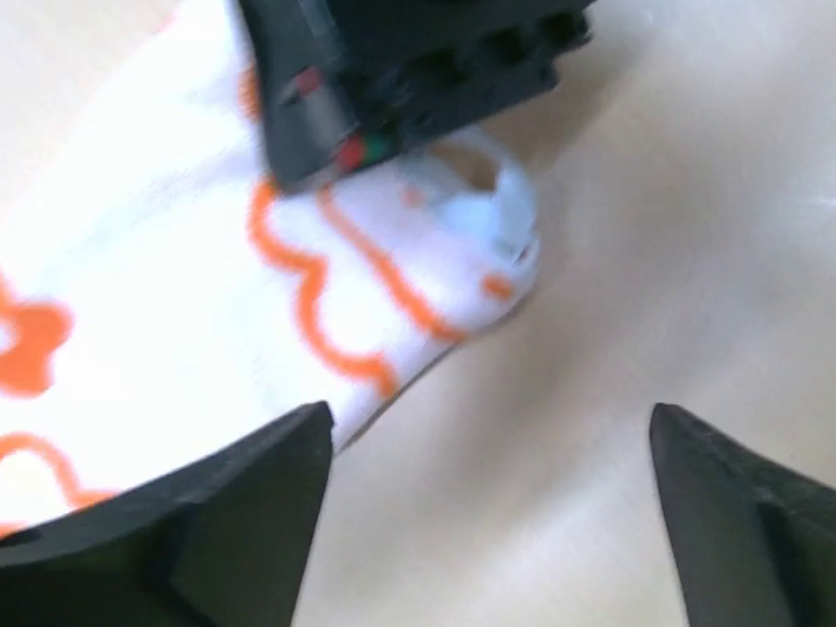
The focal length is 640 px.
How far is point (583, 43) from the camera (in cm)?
15.6
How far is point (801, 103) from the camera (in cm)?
21.3
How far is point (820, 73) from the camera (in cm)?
21.1
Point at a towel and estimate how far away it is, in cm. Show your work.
Position in the image: (176, 301)
Edge pixels: (53, 168), (348, 438)
Span in the image = √((348 − 53)² + (438 − 168)²) = 400 px
Real span ≈ 14.3 cm
Distance from the camera = focal length × real span / span in the image = 640 × 14.3 / 400 = 22.9 cm
